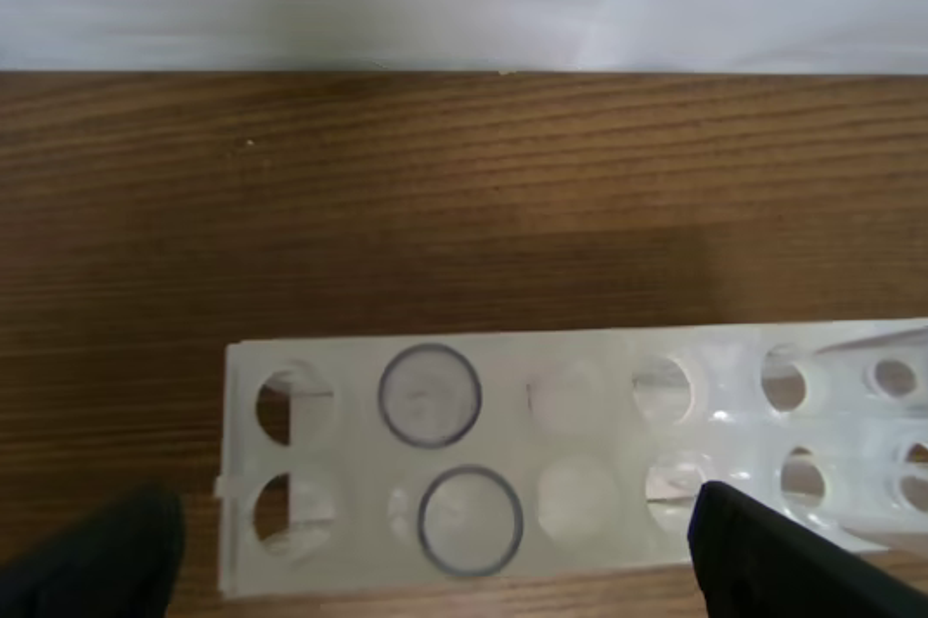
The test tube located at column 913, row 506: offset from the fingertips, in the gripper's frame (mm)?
right by 113 / down by 27 / forward by 35
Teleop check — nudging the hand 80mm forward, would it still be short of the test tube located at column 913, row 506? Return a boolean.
false
